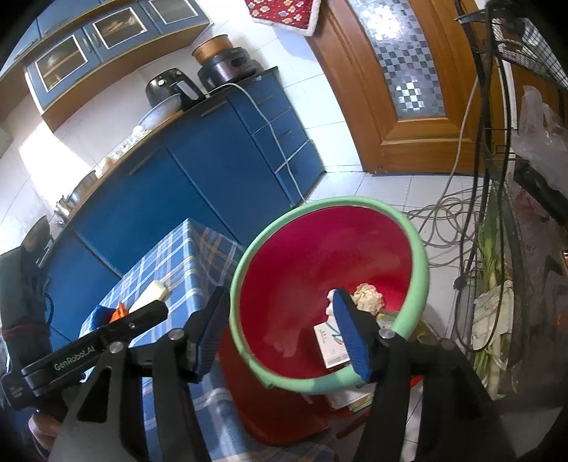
Less than 700 mm between the lens and the spot at x=277, y=149? Write 1 for yes and 0 for no.

0

Is the spot at x=153, y=224 or the spot at x=283, y=152 the nearer one? Answer in a sentence.

From the camera's viewpoint, the closer of the spot at x=153, y=224 and the spot at x=283, y=152 is the spot at x=153, y=224.

the depth at the spot at x=454, y=251? In millimeters, please. Answer in a sentence.

The range from the camera to the spot at x=454, y=251 is 638 mm.

Can you tell me whether the spot at x=436, y=181 or the spot at x=386, y=210 is closer to the camera? Answer in a sentence.

The spot at x=436, y=181 and the spot at x=386, y=210 differ in depth, and the closer of them is the spot at x=386, y=210.

Camera-to-spot at x=328, y=301 range? In millimeters, please. Answer in a sentence.

Seen from the camera, the spot at x=328, y=301 lies at a depth of 429 mm.

